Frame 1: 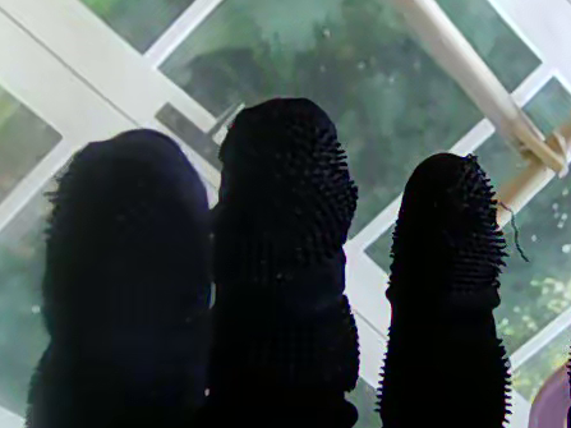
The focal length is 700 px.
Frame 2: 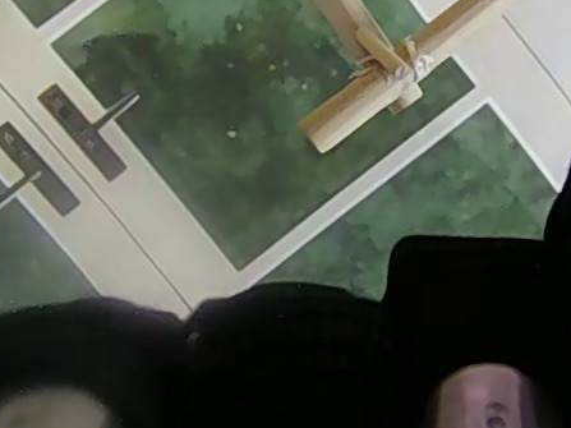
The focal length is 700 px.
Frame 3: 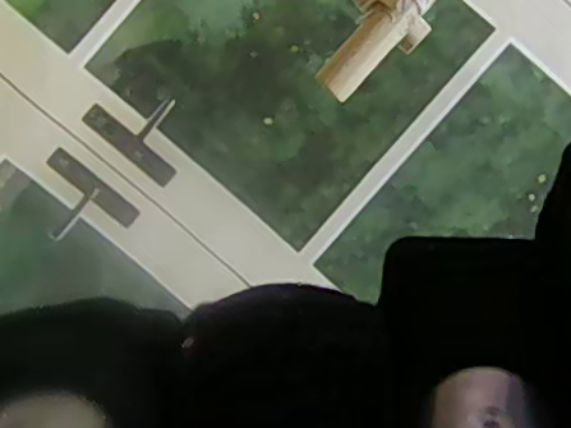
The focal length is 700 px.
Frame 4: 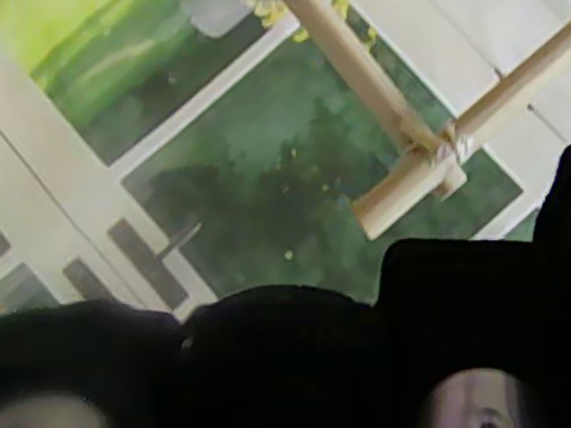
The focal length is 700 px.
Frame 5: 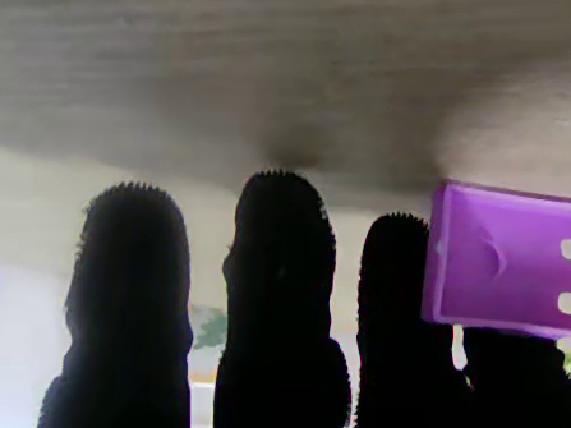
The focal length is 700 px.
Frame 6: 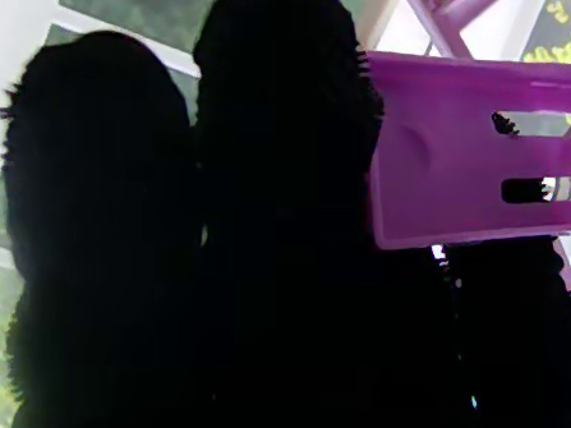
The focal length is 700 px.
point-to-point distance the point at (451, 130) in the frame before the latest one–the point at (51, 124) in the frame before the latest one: 3.4 in
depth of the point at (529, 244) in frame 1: 22.6 in
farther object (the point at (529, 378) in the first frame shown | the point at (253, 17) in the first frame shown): The point at (529, 378) in the first frame shown
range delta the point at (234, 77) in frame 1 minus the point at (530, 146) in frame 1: 9.0 in
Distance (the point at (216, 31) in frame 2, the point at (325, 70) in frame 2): 3.1 in
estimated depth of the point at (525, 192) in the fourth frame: 18.8 in
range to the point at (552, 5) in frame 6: 22.0 in
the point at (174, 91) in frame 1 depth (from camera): 21.8 in
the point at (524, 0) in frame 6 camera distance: 21.9 in
